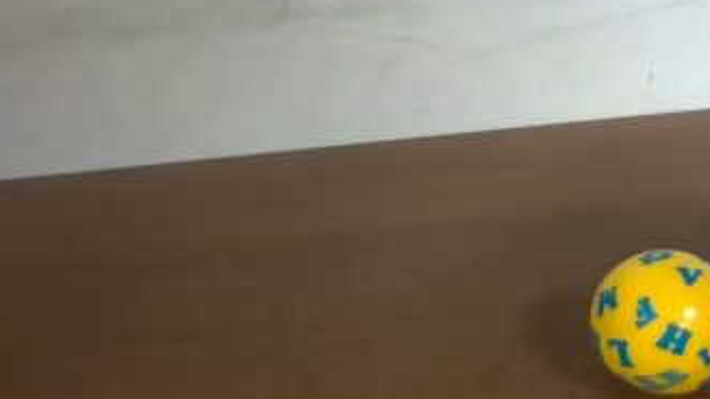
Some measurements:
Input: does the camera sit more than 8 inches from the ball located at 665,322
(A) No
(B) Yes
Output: B
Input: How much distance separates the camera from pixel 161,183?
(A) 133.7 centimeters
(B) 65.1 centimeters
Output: B
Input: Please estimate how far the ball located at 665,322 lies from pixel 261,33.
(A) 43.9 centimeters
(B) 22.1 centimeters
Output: A
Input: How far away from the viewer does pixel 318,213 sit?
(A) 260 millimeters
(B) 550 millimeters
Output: B
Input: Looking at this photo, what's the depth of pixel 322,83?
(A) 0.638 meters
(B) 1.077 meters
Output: A
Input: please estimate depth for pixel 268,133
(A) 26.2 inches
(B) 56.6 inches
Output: A
